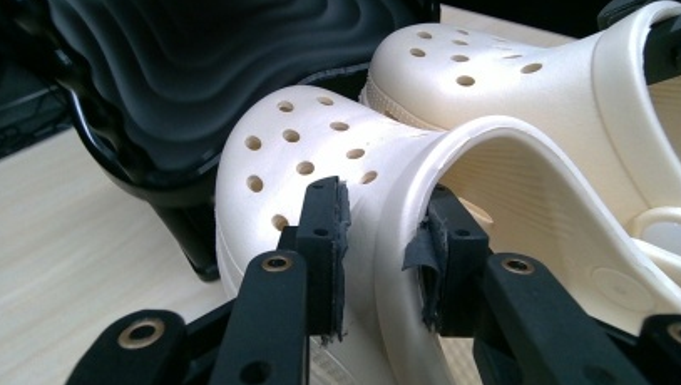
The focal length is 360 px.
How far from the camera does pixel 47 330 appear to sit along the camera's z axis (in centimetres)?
27.5

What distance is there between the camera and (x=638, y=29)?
0.094 meters

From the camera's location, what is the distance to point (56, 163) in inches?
16.80

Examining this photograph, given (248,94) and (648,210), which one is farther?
(248,94)

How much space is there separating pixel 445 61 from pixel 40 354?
13.13 inches

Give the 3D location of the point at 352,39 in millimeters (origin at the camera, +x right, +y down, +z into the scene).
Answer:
(9, -116, 274)

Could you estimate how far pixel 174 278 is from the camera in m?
0.291

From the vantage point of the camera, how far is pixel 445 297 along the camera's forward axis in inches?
2.77

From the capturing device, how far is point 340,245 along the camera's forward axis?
7.9 centimetres

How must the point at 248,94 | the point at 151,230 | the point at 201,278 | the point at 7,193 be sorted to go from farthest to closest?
the point at 7,193 > the point at 151,230 > the point at 201,278 > the point at 248,94

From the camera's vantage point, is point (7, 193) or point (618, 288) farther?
point (7, 193)

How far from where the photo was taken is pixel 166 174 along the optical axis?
21.2 centimetres

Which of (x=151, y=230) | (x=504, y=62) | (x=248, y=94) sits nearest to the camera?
(x=504, y=62)

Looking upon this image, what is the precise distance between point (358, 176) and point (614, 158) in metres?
0.067

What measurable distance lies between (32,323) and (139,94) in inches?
7.85

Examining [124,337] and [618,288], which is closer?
[124,337]

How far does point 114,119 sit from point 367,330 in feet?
0.578

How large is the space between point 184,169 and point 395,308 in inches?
6.90

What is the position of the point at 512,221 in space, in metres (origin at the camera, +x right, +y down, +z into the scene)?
(0.054, 0.009, 0.113)

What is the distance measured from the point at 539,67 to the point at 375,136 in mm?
63

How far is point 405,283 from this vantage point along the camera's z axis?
0.249 feet

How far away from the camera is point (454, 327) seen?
70mm

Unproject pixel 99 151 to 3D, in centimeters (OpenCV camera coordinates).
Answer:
(-14.2, -2.4, 21.4)
